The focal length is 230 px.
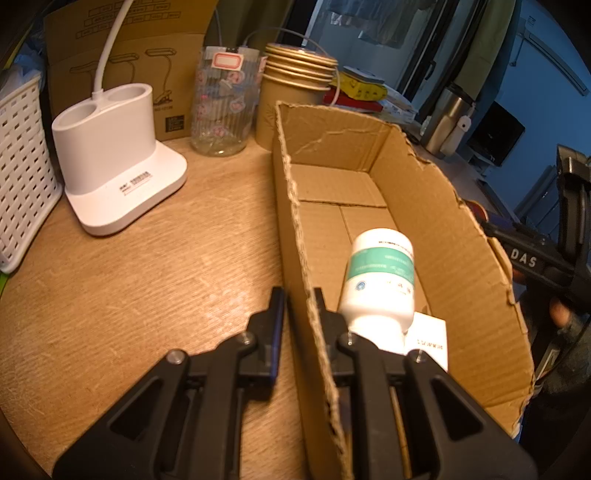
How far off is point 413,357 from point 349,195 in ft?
0.546

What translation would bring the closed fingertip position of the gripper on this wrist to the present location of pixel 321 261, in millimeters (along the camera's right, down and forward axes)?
(19, -19, 25)

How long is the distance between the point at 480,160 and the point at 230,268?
159.7 cm

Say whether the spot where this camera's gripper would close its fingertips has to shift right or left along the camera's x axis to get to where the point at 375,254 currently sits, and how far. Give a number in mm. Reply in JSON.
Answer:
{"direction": "right", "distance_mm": 45}

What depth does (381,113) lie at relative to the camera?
0.437 meters

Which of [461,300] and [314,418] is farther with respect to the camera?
[461,300]

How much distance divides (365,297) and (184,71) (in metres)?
0.239

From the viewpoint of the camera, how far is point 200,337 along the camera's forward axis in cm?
10.5

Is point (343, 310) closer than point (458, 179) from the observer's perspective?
Yes

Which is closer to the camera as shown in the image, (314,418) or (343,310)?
(314,418)

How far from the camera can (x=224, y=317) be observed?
0.380 ft

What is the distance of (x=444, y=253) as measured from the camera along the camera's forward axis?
0.469 feet

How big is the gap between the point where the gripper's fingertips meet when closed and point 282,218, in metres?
0.047

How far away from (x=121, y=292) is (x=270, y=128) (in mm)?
194

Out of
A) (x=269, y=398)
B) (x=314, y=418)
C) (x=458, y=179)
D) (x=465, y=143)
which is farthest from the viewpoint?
(x=465, y=143)

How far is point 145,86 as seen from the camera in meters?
0.128

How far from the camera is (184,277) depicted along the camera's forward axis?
0.123m

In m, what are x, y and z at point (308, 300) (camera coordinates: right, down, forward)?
(0.006, 0.023, 0.082)

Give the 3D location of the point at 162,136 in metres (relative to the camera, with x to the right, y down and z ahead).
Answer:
(-0.140, -0.109, 0.194)

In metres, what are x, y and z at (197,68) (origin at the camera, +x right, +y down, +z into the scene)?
(-0.083, -0.147, 0.142)

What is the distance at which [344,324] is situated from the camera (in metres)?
0.090

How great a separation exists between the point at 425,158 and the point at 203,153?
396 mm

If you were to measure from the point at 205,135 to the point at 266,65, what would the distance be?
3.43 inches

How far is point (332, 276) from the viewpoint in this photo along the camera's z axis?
0.149 metres

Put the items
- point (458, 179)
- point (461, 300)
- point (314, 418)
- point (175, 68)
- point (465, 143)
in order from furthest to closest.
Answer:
point (465, 143), point (458, 179), point (175, 68), point (461, 300), point (314, 418)

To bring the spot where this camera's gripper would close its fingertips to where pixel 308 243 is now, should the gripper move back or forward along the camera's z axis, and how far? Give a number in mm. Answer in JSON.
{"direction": "forward", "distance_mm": 32}

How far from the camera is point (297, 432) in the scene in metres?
0.085
